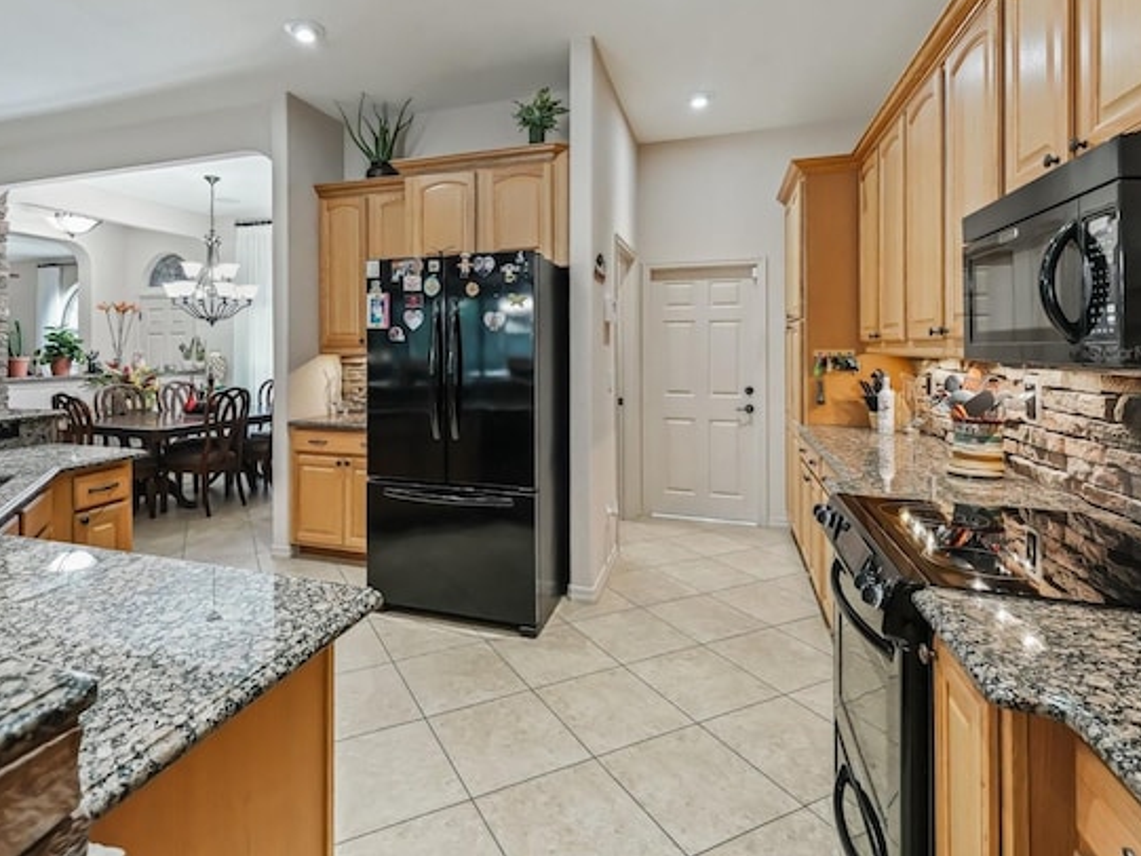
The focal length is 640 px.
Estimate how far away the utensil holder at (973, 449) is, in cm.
222.3
